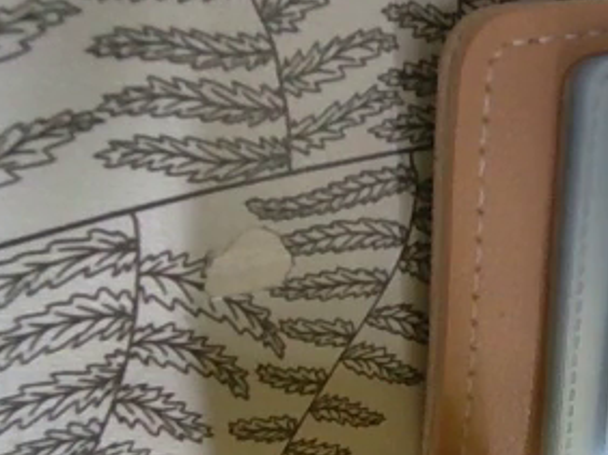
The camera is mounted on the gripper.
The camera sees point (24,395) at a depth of 69 millimetres.
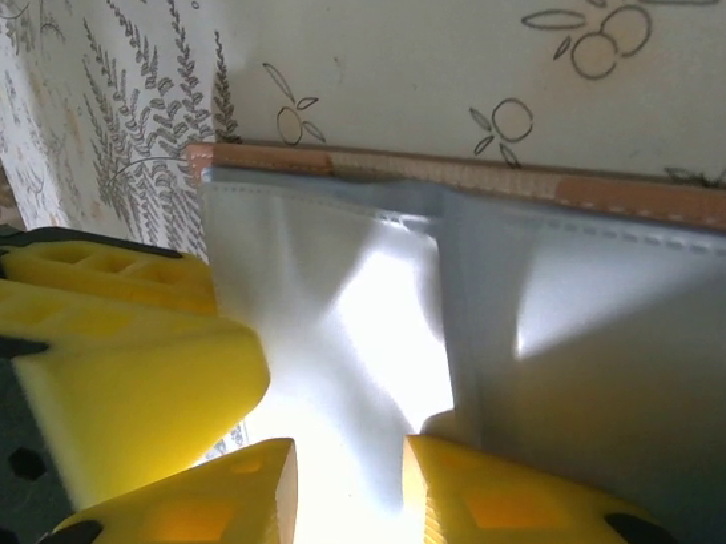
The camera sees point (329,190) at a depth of 88 millimetres.
